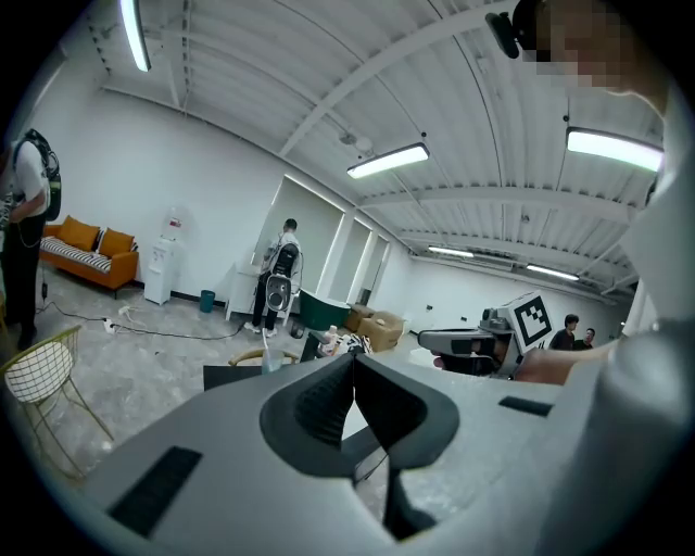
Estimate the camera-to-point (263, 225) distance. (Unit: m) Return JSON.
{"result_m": 2.49}

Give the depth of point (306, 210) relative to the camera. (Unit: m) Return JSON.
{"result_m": 2.98}

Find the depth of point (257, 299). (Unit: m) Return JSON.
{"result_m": 2.01}

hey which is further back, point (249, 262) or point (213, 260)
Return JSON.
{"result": "point (249, 262)"}

